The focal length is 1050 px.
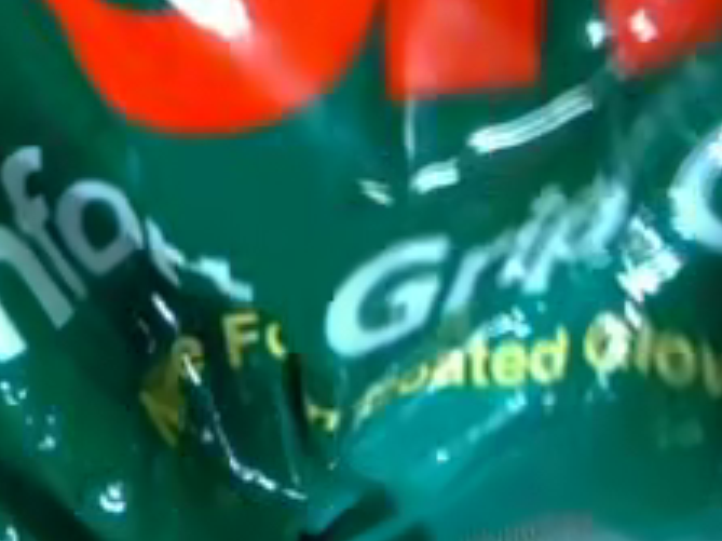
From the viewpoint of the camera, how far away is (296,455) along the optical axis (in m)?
0.092

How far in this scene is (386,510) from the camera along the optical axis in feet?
0.310

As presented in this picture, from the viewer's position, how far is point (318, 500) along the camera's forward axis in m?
0.092

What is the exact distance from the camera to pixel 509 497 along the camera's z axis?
9.7cm

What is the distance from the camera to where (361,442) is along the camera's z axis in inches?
3.64

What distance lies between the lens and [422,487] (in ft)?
0.312

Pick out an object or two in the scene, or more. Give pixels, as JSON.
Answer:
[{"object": "packet", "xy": [325, 115]}]

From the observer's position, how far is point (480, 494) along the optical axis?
0.097 m
